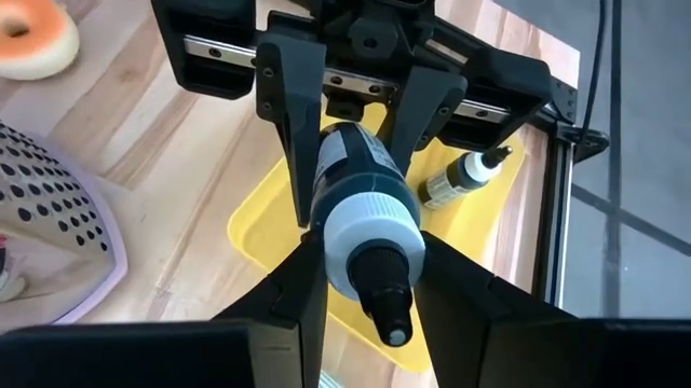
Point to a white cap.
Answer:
(360, 205)

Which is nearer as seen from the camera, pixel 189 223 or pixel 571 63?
pixel 189 223

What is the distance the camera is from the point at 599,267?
5.010ft

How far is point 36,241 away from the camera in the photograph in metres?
0.176

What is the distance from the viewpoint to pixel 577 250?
152.2 centimetres

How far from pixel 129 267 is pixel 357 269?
0.271 metres

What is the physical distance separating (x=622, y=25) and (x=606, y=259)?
164.3cm

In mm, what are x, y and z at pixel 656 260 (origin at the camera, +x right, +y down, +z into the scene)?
(1482, 330, 1643)

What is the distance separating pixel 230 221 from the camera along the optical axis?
32.0cm

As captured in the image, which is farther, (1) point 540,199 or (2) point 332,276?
(1) point 540,199

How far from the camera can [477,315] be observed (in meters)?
0.063

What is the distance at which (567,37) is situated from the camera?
2026mm

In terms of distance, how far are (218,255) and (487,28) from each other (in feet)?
1.547

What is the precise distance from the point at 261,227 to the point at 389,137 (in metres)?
0.198

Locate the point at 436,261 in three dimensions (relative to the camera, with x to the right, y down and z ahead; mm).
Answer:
(22, 17, 83)

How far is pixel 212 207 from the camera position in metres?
0.319

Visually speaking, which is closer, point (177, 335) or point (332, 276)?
point (177, 335)

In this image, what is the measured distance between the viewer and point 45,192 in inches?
7.77
